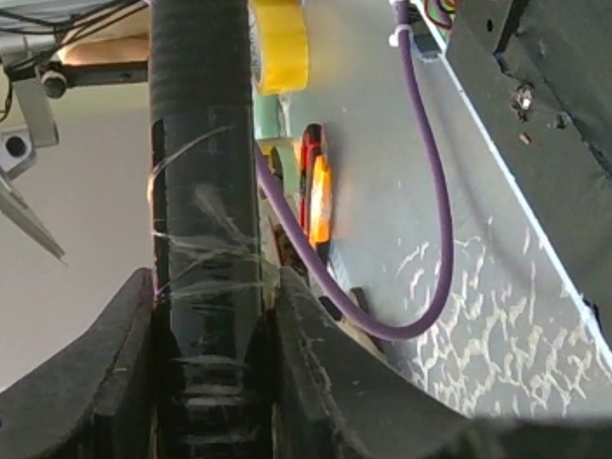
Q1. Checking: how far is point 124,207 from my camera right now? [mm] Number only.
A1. 2418

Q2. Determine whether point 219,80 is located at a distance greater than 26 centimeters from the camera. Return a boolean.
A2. False

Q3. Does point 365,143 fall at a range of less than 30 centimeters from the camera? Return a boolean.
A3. False

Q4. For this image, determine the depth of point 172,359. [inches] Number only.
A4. 4.4

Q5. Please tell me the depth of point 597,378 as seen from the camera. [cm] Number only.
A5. 34.4

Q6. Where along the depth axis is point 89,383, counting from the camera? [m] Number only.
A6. 0.086

